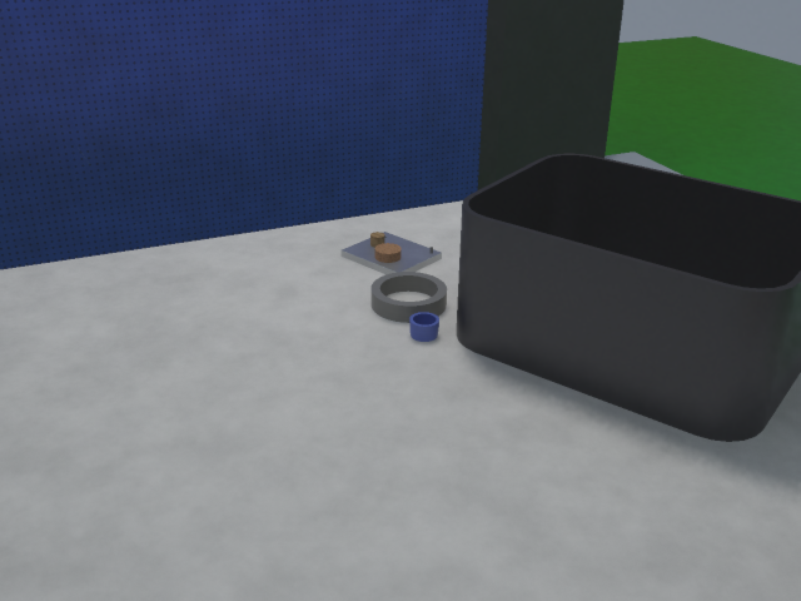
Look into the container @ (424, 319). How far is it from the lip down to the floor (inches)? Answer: ~0.7 inches.
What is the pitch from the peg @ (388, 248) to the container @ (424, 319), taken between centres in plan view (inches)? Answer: ~8.3 inches.
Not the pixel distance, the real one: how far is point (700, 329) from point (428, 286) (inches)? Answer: ~16.1 inches.
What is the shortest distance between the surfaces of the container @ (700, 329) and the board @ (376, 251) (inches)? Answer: ~5.1 inches.
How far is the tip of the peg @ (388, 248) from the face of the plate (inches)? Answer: ~0.5 inches.
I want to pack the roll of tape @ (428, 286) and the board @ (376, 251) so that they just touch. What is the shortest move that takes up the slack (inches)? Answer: ~1.0 inches.
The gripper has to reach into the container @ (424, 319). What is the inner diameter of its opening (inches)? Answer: ~1.1 inches.
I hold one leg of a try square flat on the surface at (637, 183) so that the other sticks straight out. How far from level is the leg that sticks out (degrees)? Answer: ~0°.
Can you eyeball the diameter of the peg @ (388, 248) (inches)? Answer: ~1.5 inches.
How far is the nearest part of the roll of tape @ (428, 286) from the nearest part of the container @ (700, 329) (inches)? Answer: ~1.3 inches.
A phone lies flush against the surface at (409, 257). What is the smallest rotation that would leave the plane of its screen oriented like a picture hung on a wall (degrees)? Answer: ~90°.
